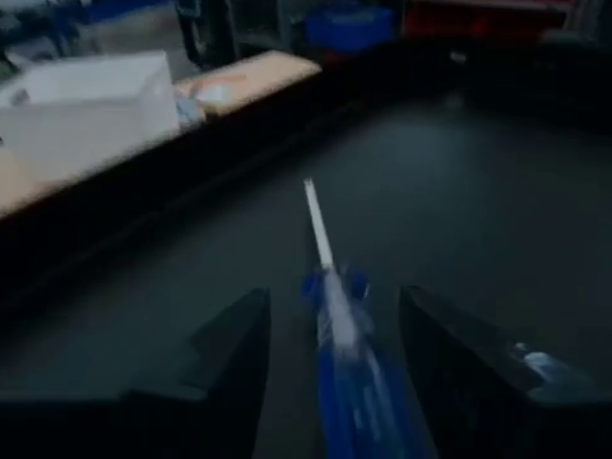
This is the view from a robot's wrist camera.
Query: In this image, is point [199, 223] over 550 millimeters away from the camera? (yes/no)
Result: no
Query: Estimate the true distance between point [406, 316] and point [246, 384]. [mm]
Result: The 3D distance between point [406, 316] and point [246, 384] comes to 43 millimeters.
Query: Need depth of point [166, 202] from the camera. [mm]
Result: Seen from the camera, point [166, 202] lies at a depth of 234 millimeters.
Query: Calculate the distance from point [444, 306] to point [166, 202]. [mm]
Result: Between point [444, 306] and point [166, 202], the distance is 184 millimeters.
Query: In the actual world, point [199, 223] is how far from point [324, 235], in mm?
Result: The distance from point [199, 223] to point [324, 235] is 71 millimeters.
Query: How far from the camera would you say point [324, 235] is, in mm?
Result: From the viewpoint of this photo, point [324, 235] is 209 millimeters away.
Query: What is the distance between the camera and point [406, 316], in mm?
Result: Relative to the camera, point [406, 316] sits at a depth of 100 millimeters.
